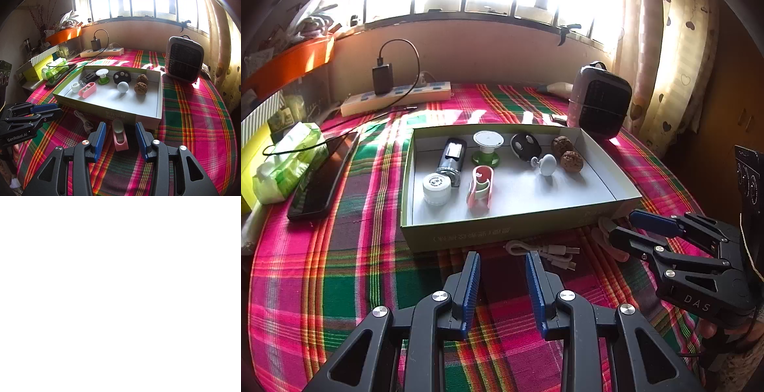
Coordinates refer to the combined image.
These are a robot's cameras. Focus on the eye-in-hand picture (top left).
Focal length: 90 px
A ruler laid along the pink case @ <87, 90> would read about 5.0 centimetres.
